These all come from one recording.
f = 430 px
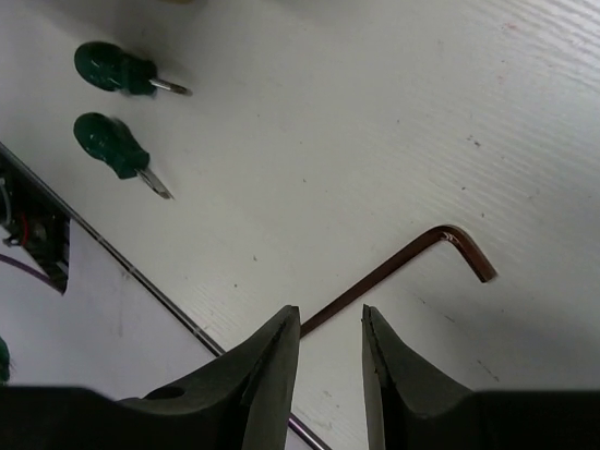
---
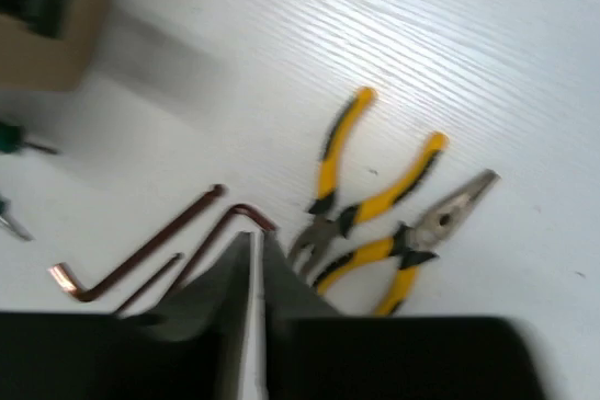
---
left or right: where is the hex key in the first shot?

right

